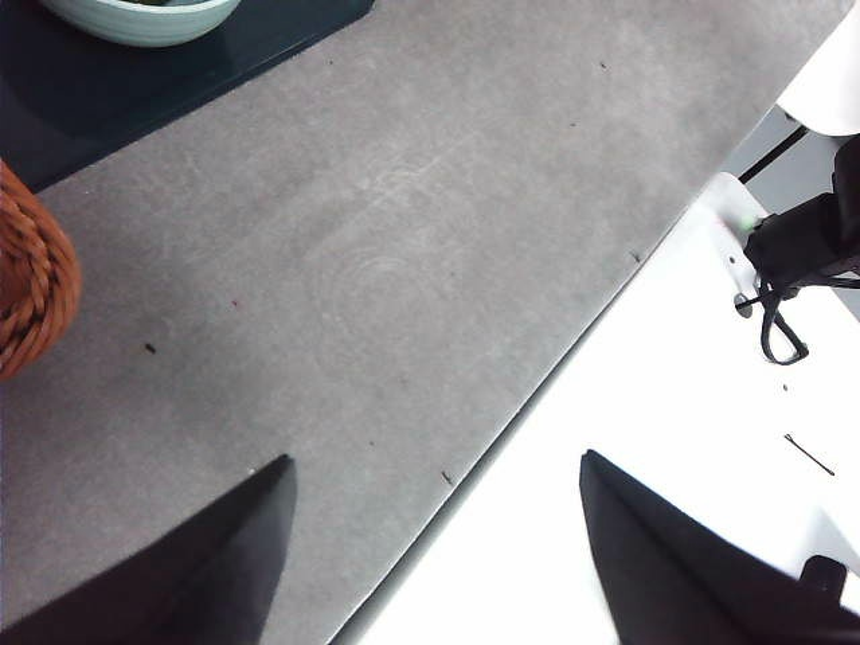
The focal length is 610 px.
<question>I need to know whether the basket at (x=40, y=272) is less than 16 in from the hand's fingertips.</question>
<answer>yes</answer>
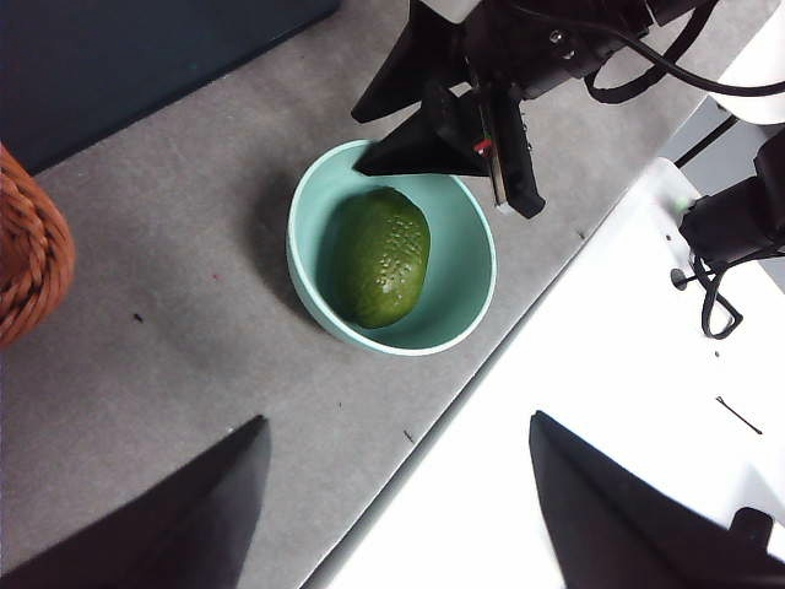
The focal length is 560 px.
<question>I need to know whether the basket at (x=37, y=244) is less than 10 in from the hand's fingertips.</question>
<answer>yes</answer>
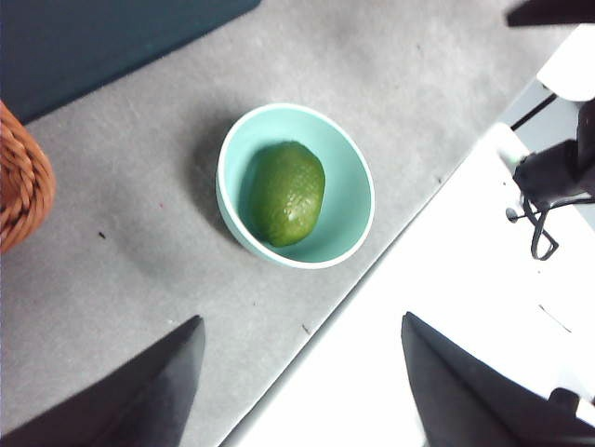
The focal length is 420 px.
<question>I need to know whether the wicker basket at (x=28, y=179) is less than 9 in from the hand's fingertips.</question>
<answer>yes</answer>
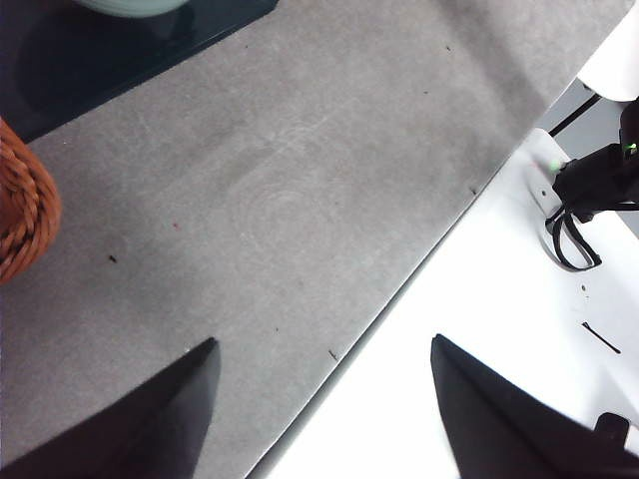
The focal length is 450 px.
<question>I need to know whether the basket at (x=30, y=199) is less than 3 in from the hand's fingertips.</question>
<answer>no</answer>
